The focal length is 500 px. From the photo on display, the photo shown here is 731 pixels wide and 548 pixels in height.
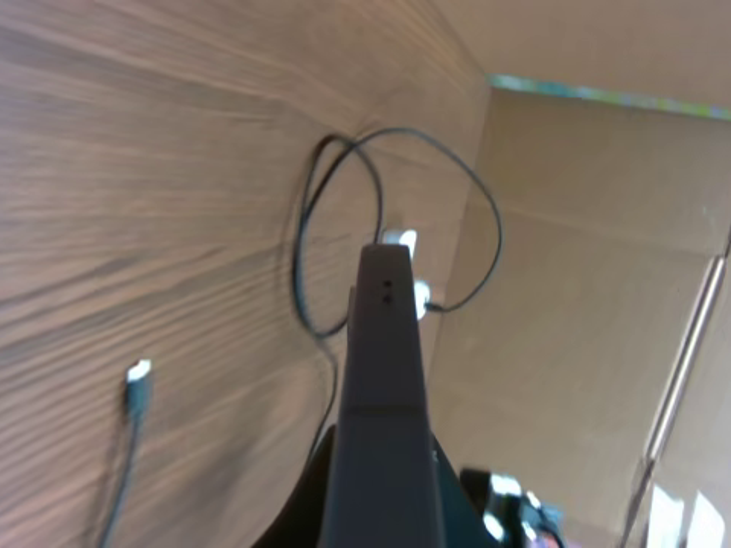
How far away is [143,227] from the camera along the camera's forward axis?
0.269 m

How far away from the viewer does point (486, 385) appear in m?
0.981

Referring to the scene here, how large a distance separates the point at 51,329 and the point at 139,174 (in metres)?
0.086

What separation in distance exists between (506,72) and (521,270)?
35.5cm

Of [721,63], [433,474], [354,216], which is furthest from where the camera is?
[721,63]

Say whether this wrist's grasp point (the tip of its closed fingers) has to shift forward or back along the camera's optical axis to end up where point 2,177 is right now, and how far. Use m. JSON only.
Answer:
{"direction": "forward", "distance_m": 0.105}

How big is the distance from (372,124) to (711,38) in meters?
0.368

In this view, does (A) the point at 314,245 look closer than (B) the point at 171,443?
No

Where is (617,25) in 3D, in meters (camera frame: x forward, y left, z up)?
(0.512, -0.269, 0.266)

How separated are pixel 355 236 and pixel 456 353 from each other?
555mm

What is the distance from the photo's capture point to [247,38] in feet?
0.991

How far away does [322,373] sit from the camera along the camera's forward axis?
52.7 centimetres

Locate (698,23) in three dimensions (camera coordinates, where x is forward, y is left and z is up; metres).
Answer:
(0.469, -0.328, 0.247)

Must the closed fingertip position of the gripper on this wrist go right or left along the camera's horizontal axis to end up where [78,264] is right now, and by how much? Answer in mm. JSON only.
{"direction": "left", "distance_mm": 139}

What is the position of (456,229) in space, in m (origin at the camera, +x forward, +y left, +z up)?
(0.923, -0.171, 0.084)

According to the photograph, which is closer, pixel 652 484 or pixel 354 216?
pixel 354 216

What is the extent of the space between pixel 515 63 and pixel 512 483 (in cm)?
62.5

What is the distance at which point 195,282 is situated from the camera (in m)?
0.315

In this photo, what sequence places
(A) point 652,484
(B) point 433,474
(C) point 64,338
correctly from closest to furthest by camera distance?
1. (B) point 433,474
2. (C) point 64,338
3. (A) point 652,484

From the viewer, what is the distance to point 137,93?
0.804 feet

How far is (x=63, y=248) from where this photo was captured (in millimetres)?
231

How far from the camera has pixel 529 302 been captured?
931mm

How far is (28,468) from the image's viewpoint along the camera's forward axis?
0.243 meters

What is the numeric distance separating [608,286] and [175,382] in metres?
0.788

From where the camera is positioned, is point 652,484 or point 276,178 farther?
point 652,484

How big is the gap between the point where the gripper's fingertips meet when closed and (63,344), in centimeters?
20.9

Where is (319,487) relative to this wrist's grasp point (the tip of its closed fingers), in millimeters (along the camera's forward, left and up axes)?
(-26, 10, 4)
